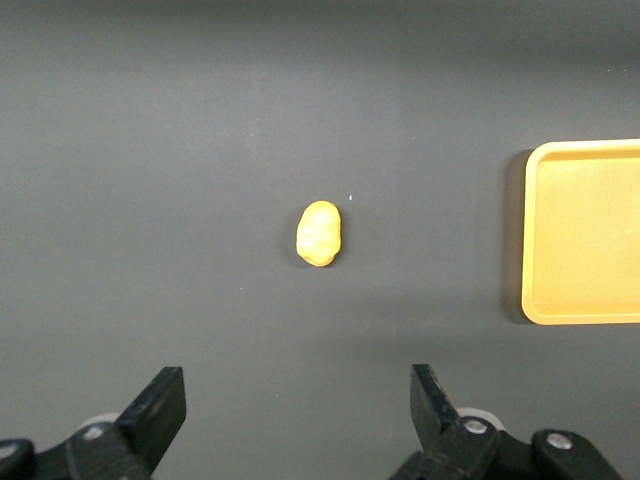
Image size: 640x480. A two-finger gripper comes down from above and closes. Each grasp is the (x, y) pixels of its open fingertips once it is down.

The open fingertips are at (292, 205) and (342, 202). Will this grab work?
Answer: No

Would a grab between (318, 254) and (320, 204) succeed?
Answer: No

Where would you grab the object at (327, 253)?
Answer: [[291, 232], [347, 233]]

